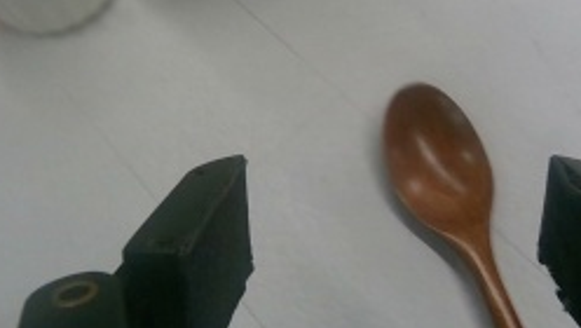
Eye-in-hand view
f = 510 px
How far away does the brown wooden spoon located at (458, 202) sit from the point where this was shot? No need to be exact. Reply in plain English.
The brown wooden spoon located at (458, 202) appears at a camera distance of 19 centimetres.
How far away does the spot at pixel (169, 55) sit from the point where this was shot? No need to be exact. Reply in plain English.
The spot at pixel (169, 55) appears at a camera distance of 25 centimetres.
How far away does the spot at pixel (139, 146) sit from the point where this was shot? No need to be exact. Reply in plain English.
The spot at pixel (139, 146) appears at a camera distance of 24 centimetres.
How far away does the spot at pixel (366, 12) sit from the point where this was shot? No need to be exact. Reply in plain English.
The spot at pixel (366, 12) appears at a camera distance of 25 centimetres.
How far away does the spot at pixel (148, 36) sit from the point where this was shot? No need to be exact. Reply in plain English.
The spot at pixel (148, 36) appears at a camera distance of 26 centimetres.
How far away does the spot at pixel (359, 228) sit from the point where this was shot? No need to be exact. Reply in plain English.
The spot at pixel (359, 228) appears at a camera distance of 21 centimetres.
